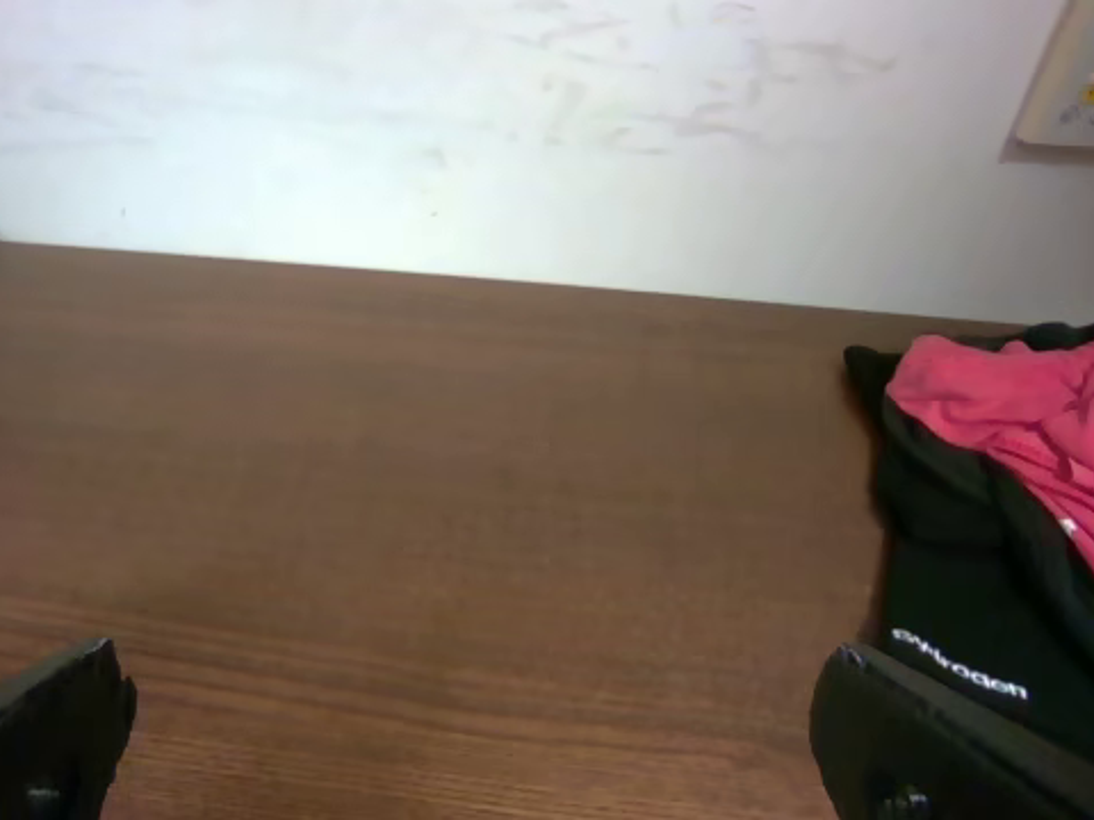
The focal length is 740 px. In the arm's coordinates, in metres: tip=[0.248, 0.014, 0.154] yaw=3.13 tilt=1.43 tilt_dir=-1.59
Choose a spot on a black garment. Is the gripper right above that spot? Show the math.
Black garment: at (1006, 622)
Spot straight below the gripper: below the image
Gap right in the image: about 0.241 m
Gap up in the image: about 0.159 m
Image right, in the arm's axes = (cos(yaw), sin(yaw)) = (cos(3.13), sin(3.13)) = (-1.000, 0.012)
Image up, in the arm's axes = (-sin(yaw), cos(yaw)) = (-0.012, -1.000)
Move = gap right * image right + gap up * image up = 0.241 * (-1.000, 0.012) + 0.159 * (-0.012, -1.000) = (-0.243, -0.156) m
Goal = tip + move = (0.248, 0.014) + (-0.243, -0.156) = (0.005, -0.142) m
Distance to move = sqrt((-0.243)^2 + (-0.156)^2) = 0.289 m
Lined up (within 0.02 m)? 0.289 >= 0.02, so no
